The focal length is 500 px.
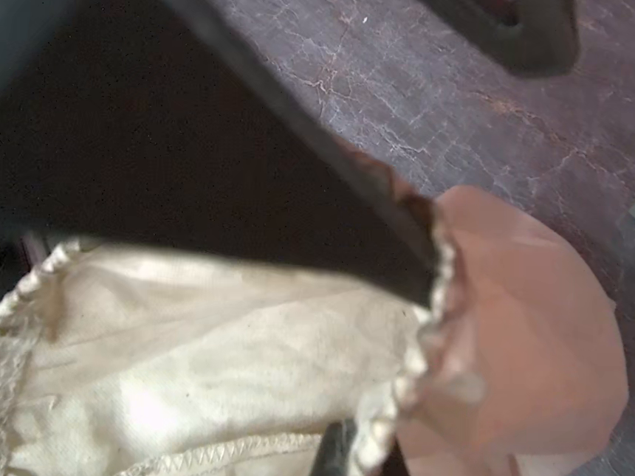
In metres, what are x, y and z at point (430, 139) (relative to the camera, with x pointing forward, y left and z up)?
(0.380, -0.089, 0.074)

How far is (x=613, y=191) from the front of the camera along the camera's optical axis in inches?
13.49

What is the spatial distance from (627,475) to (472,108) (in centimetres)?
24.7

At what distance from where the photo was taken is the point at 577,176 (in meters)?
0.35

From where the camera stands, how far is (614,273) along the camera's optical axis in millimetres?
327

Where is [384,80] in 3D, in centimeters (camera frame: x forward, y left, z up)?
(40.4, -5.7, 12.5)

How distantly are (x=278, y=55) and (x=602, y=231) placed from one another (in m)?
0.29

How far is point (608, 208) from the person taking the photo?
340 millimetres

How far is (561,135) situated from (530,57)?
0.30m

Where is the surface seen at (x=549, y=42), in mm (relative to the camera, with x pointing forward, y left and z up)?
(94, -48, 37)

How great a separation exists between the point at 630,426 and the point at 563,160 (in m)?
0.17

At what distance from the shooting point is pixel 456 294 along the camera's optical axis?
3.12 inches

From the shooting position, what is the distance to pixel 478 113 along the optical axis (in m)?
0.38

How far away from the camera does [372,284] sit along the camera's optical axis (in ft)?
0.22

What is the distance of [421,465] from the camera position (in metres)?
0.15

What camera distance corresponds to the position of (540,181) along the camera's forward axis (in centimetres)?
35.4
